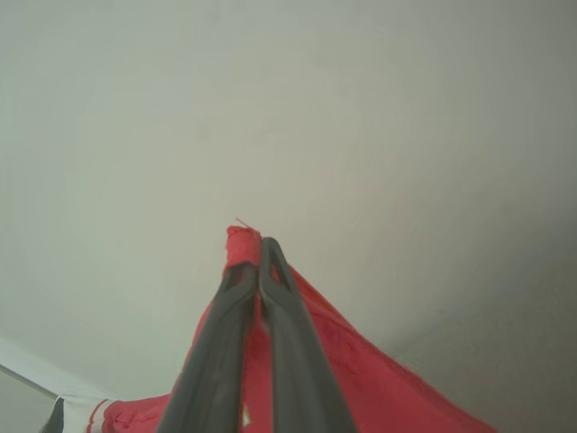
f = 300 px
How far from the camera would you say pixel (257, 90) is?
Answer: 0.425 m.
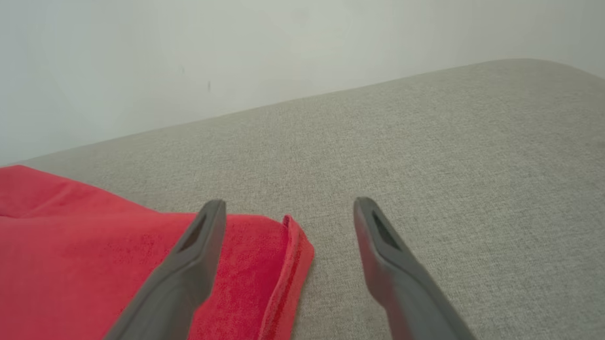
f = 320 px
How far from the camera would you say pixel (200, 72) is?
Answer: 0.574 m.
